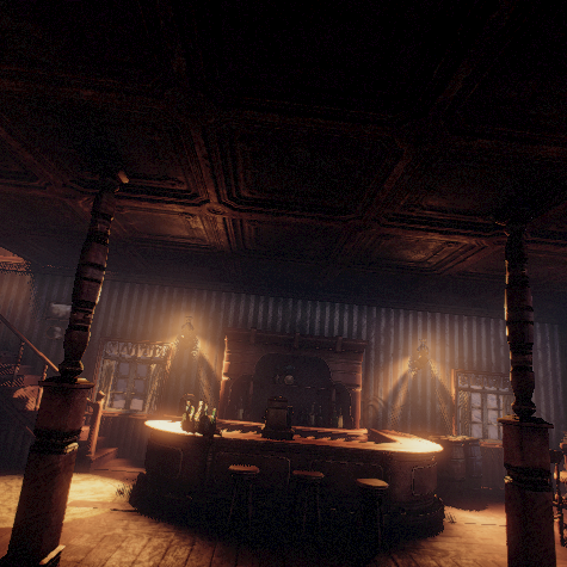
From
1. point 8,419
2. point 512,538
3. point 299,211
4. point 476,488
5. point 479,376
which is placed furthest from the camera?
point 479,376

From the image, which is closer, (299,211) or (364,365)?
(299,211)

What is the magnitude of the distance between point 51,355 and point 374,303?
24.0 ft

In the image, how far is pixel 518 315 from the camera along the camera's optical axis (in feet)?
13.0

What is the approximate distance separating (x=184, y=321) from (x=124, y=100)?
6091 millimetres

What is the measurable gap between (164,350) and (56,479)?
522cm

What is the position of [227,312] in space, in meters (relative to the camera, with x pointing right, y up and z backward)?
(-1.29, -0.67, -8.83)

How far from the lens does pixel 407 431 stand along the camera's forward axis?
27.6ft

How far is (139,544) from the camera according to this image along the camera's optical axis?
4.02 meters

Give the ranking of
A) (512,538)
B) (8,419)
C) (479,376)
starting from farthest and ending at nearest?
(479,376) > (8,419) > (512,538)

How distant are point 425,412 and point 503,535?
3.38 m

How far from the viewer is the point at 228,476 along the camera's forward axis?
5.36 meters

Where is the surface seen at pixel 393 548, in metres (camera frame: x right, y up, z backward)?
(1.32, -3.18, -4.46)

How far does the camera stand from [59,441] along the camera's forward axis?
133 inches

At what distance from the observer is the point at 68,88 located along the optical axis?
3.12 metres

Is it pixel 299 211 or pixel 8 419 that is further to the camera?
pixel 8 419

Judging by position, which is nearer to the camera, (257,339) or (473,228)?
(473,228)

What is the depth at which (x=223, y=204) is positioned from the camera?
4897 mm

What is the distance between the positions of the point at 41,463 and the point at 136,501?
252cm

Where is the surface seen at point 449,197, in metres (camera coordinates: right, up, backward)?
(1.83, 0.94, -4.21)

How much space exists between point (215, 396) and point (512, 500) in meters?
6.04

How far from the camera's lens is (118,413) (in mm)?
8076

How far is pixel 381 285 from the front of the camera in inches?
313
